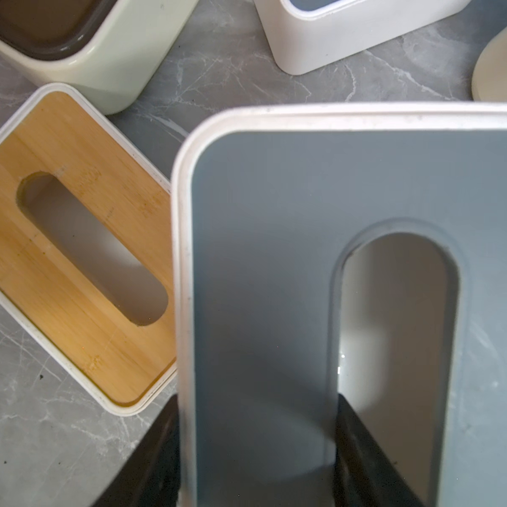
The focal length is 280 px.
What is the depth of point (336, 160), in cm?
7.4
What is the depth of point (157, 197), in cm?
18.4
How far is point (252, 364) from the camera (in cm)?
7.9
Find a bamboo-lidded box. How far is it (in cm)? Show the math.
Position in the image: (55, 246)
Endpoints: (18, 321), (163, 176)
Size in the image = √((163 - 18)² + (321 - 176)²) = 205 px
Real size ≈ 12.6 cm
Depth = focal length × real size / size in the image = 280 × 12.6 / 205 = 17.2 cm
